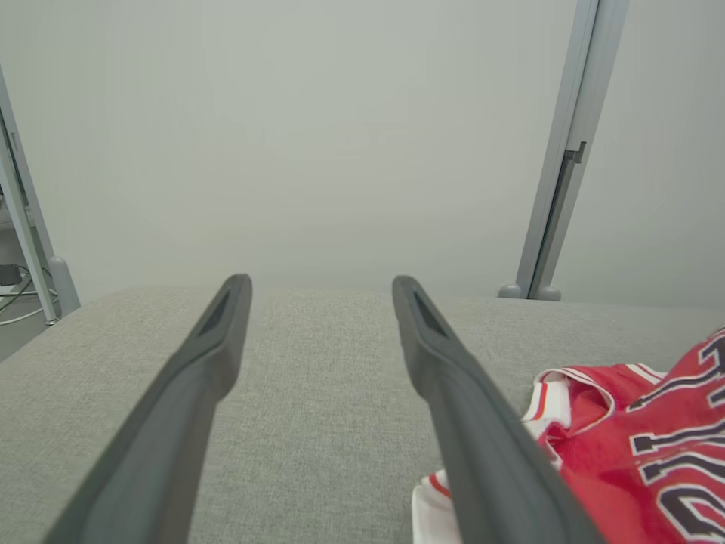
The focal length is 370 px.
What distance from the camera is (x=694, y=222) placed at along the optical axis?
64.2cm

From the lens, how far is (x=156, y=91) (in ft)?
1.939

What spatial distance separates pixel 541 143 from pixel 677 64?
0.207 metres

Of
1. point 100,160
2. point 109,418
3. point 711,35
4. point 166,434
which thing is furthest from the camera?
point 100,160

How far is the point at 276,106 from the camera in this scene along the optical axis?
1.951 feet

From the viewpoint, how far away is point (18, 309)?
980mm

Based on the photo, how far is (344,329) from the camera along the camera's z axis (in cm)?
35.3

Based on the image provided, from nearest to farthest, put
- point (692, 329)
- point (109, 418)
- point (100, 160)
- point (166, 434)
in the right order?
point (166, 434) < point (109, 418) < point (692, 329) < point (100, 160)

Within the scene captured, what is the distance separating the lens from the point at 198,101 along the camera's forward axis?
1.954 ft

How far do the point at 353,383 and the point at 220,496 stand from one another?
0.117 metres

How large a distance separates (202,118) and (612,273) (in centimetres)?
77.9

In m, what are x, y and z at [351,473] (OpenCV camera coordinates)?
(-0.007, 0.118, 0.218)

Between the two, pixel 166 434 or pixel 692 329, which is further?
pixel 692 329

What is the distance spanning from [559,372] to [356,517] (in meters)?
0.180

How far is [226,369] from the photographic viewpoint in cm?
7.8

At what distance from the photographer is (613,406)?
9.42 inches

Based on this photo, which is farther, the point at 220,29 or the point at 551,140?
the point at 551,140

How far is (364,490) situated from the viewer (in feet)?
0.684

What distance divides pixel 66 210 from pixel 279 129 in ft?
1.619

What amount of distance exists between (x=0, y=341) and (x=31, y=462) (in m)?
0.979

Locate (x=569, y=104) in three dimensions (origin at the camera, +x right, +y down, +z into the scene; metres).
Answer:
(0.319, -0.258, 0.579)

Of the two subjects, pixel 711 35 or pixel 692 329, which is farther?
pixel 711 35

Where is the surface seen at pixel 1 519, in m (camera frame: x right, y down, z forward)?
(-0.198, 0.137, 0.181)
